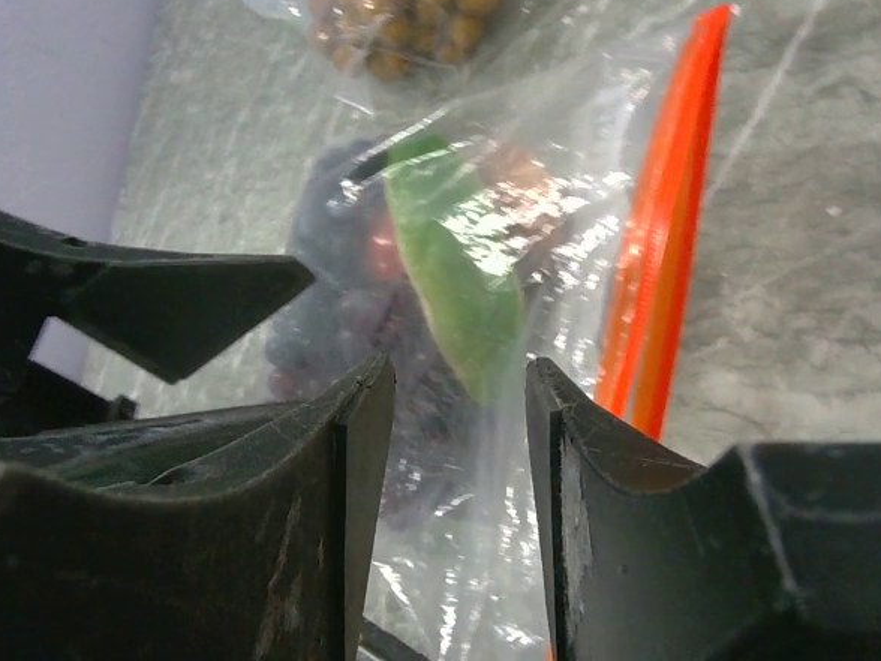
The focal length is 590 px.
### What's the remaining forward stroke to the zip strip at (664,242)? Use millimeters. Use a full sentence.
In the pointing direction, the distance still to close between the jaws and the zip strip at (664,242) is 47mm.

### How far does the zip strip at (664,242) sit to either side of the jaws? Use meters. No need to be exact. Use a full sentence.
Centering the tool tip on the zip strip at (664,242) calls for a sideways translation of 0.06m to the right.

